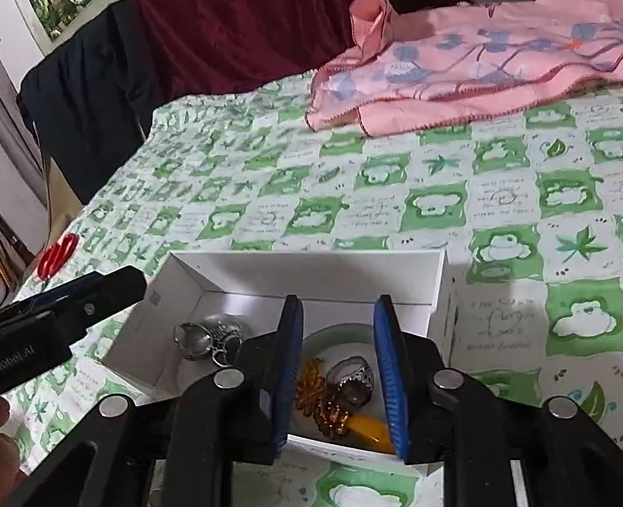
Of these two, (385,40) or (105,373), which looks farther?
(385,40)

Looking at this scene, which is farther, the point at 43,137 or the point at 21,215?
the point at 21,215

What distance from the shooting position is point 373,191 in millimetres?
283

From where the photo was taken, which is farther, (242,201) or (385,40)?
(385,40)

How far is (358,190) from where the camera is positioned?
29.3 cm

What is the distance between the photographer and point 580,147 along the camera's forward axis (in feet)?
0.715

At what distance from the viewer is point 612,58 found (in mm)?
239

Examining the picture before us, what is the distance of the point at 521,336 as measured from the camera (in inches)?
6.33

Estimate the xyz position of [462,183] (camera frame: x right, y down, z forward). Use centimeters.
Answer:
(10.6, -4.8, 24.9)

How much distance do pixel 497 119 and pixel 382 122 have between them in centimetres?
10.4

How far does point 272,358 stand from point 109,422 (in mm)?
43

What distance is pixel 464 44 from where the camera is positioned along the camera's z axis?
0.365m

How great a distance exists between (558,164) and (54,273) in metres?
0.567

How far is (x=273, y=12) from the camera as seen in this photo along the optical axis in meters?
0.478

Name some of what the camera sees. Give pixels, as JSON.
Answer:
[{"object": "silver ring", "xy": [353, 381]}]

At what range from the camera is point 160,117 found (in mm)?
670

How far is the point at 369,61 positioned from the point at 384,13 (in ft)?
0.243

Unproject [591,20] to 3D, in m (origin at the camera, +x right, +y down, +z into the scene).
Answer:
(0.382, -0.311, 0.337)
